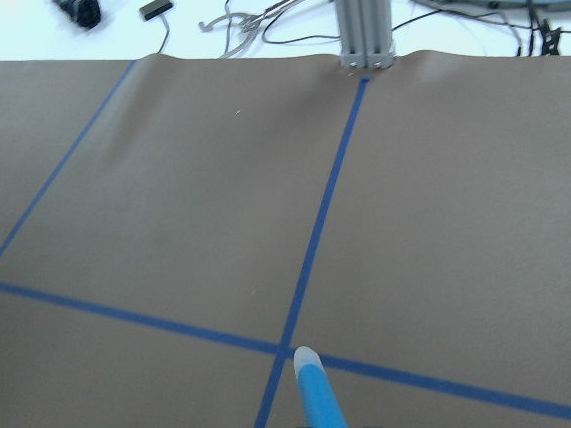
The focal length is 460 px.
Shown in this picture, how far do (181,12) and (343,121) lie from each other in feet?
2.13

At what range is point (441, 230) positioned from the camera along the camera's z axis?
0.45m

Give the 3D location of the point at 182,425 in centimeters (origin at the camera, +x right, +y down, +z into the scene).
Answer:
(-9.0, 18.4, 40.9)

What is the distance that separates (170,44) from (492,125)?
70.8 cm

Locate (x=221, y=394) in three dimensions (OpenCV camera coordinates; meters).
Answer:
(-0.057, 0.161, 0.416)

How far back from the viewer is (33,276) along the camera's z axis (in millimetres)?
554

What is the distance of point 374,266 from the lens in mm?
447

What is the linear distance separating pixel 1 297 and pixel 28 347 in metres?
0.09

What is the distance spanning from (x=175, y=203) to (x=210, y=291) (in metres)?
0.14

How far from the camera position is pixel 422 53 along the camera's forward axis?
0.59m

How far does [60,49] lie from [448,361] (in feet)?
3.55

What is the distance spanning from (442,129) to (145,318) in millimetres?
385

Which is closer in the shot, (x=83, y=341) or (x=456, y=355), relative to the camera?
(x=456, y=355)

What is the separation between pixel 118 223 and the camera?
568mm

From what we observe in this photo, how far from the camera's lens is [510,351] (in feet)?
1.23

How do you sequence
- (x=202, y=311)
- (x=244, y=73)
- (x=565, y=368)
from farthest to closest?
(x=244, y=73), (x=202, y=311), (x=565, y=368)

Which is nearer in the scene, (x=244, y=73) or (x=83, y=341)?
(x=83, y=341)

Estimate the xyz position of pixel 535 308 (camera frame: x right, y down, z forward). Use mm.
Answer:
(212, 80, 387)

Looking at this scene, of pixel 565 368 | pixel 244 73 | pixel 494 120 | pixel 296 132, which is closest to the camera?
pixel 565 368

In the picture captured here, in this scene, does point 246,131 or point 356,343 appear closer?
point 356,343

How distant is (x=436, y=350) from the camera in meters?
0.39

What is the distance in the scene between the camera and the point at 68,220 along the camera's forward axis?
59.3cm

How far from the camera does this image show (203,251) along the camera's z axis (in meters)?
0.51
